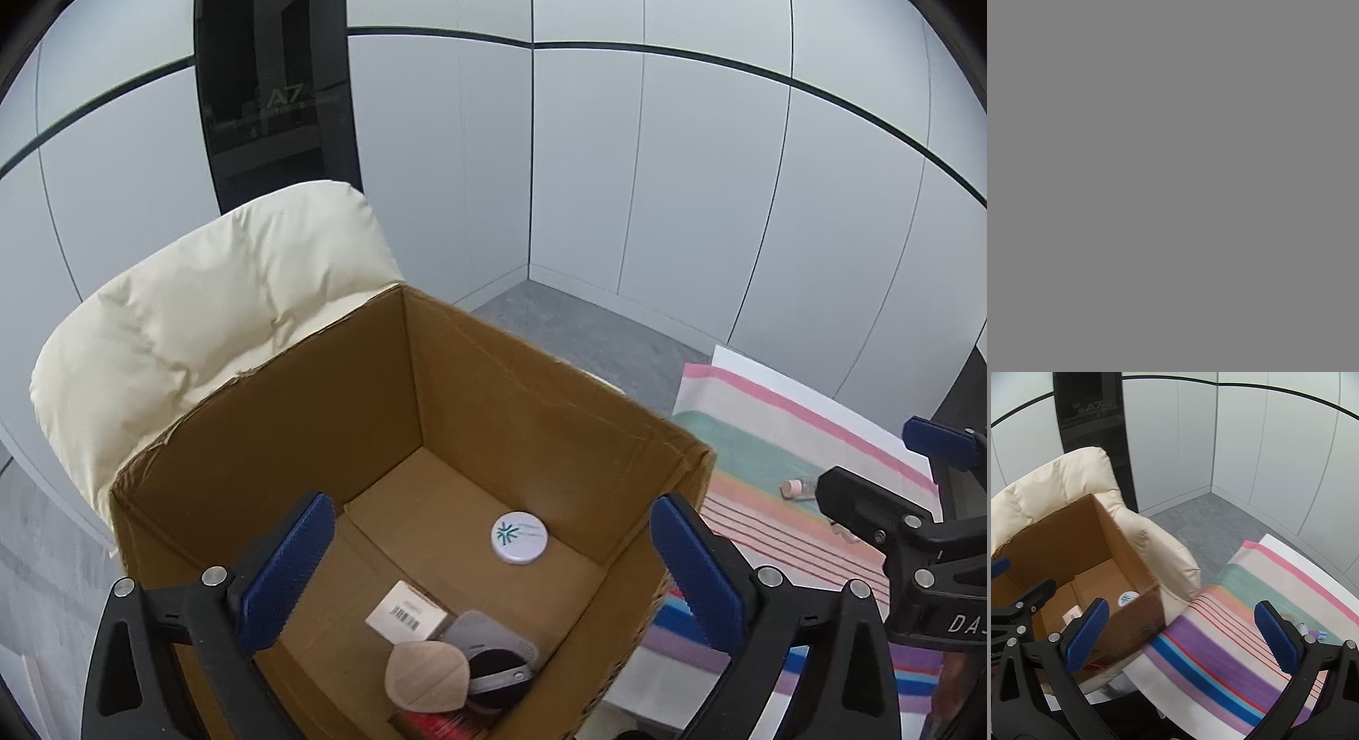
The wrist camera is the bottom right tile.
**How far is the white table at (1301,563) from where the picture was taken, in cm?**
41.2 cm.

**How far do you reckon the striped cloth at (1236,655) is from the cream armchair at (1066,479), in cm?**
64.8 cm.

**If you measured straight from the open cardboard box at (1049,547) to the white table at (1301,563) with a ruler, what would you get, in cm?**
67.0 cm.

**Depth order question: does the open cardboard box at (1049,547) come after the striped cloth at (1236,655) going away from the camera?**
Yes.

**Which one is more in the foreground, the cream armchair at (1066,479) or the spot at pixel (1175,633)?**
The spot at pixel (1175,633).

